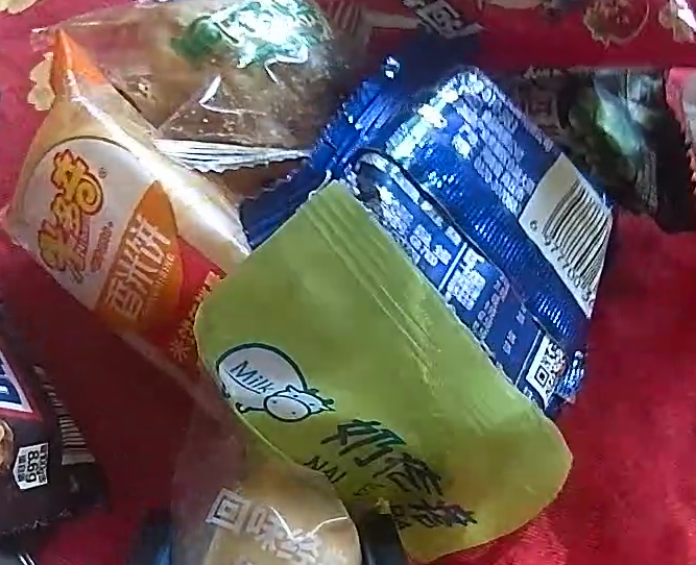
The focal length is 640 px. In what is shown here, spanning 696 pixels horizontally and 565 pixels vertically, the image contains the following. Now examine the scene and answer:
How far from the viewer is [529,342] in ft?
0.348

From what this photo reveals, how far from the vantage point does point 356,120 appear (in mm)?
112

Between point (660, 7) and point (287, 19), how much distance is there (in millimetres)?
76

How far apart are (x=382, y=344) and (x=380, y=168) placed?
0.029 m

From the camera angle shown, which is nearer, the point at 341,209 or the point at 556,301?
the point at 341,209

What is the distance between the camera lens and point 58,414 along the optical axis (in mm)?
119

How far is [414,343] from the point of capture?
0.299 feet

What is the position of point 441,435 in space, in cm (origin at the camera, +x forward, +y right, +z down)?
(9.5, 1.4, 2.3)

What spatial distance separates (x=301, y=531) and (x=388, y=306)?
3.8cm

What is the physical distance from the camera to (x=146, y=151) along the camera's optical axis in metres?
0.104

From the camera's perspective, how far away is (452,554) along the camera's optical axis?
0.379ft

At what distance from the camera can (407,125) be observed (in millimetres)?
106

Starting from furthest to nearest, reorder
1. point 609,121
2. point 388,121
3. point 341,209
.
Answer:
point 609,121
point 388,121
point 341,209

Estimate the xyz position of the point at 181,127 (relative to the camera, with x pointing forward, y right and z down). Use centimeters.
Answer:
(11.5, -3.0, -2.9)

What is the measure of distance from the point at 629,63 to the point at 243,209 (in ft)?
0.257

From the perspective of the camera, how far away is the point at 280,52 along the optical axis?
0.416ft

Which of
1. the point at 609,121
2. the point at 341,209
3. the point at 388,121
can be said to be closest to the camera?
the point at 341,209

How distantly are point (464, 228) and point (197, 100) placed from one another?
0.055 metres

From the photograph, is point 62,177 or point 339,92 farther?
point 339,92

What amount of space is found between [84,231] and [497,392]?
73 millimetres

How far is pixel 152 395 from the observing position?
127mm

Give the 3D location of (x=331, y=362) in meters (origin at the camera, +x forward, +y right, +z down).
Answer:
(0.091, -0.002, 0.011)
